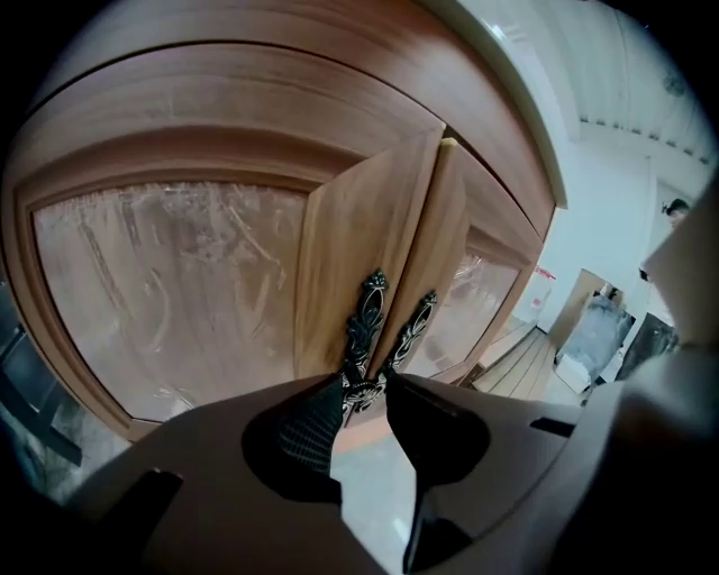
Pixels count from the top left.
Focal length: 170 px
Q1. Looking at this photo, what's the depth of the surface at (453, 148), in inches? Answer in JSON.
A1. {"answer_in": 2.8}

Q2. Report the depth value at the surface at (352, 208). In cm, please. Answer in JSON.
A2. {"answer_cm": 7.2}

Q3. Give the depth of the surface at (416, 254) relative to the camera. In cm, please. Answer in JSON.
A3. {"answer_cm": 9.4}

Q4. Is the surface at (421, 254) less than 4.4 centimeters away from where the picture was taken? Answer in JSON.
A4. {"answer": false}

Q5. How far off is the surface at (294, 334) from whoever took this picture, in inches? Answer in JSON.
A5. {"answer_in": 3.7}

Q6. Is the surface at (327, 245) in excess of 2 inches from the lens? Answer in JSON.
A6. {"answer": true}

